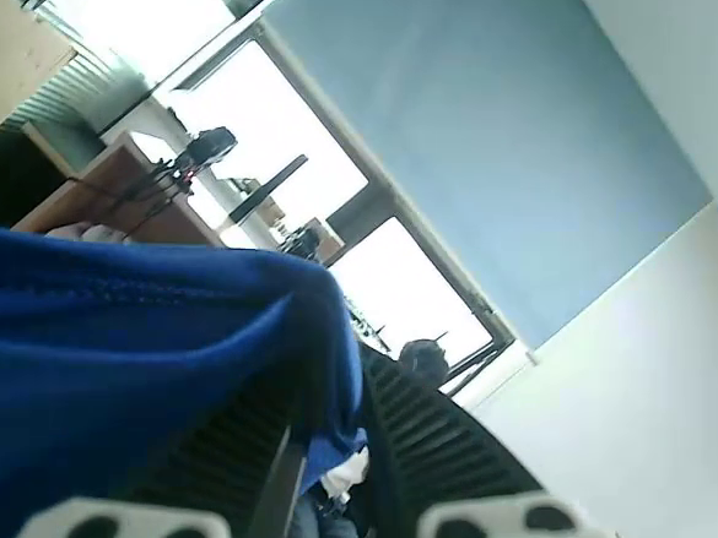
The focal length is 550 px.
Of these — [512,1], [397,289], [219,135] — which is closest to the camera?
[219,135]

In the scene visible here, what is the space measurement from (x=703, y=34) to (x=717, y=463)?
2.028 meters

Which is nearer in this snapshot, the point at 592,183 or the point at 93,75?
the point at 93,75

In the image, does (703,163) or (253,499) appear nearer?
(253,499)

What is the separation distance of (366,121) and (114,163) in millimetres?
1127

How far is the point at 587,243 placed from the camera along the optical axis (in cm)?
248.1

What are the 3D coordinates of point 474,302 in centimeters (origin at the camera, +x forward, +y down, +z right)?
(275.8, 16.6, 57.9)

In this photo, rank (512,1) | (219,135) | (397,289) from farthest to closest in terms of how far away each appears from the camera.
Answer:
(397,289)
(512,1)
(219,135)

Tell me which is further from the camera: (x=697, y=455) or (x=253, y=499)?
(x=697, y=455)

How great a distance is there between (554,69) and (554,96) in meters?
0.112

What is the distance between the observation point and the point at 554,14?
233.3cm

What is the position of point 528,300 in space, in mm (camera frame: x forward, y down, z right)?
(2505, 146, 774)

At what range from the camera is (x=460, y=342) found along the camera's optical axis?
114.25 inches

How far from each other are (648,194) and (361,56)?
141.6 cm

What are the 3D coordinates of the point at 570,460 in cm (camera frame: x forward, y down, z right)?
(265.5, 92.7, 102.2)

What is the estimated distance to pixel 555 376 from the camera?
2.605 m

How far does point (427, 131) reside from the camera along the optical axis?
2.358 metres

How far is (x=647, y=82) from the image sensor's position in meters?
2.395

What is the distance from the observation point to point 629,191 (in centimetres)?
246.3

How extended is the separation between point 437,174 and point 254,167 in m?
0.830

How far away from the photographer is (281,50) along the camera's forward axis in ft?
7.513

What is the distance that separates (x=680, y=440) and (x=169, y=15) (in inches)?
113.10

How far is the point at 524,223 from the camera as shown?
8.029ft
